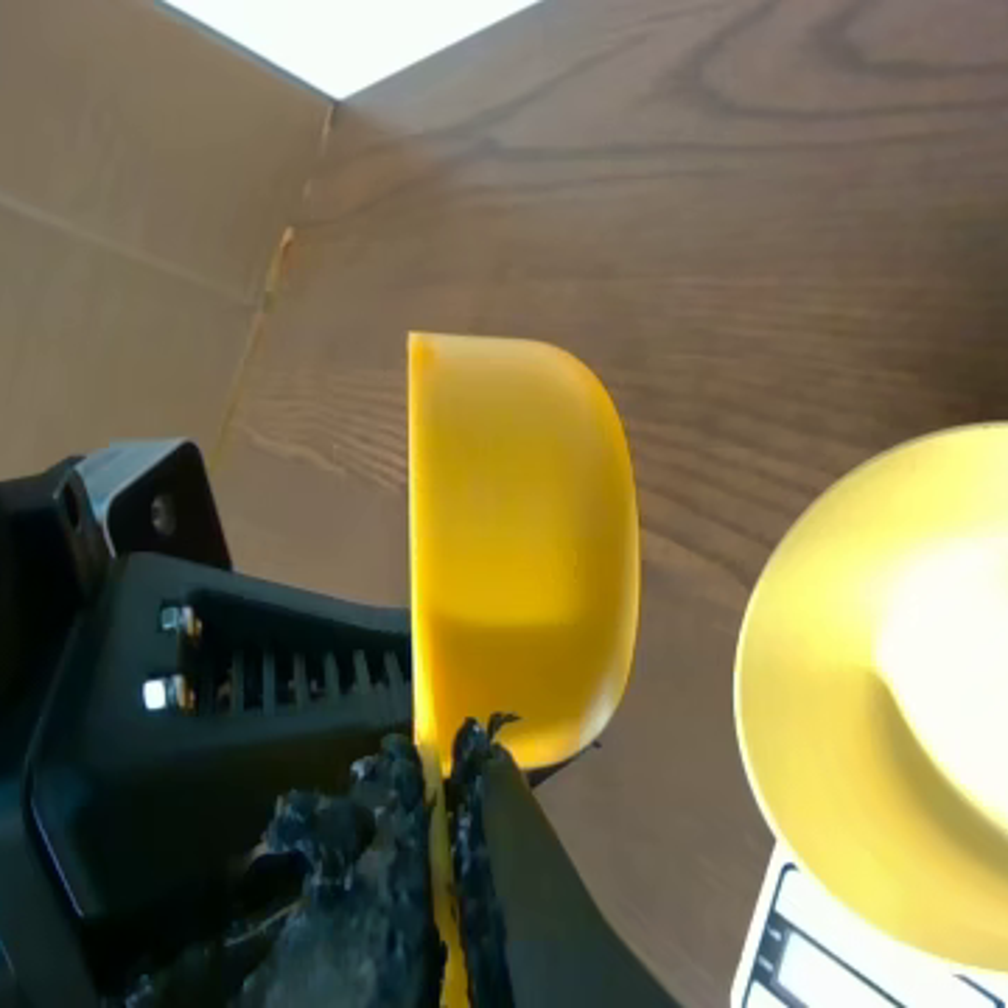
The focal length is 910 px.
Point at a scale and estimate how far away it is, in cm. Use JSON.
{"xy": [819, 964], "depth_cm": 26.9}
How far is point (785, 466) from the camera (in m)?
0.350
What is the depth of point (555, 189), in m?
0.535
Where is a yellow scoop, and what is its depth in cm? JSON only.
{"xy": [525, 527], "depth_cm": 10.7}
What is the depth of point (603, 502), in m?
0.110
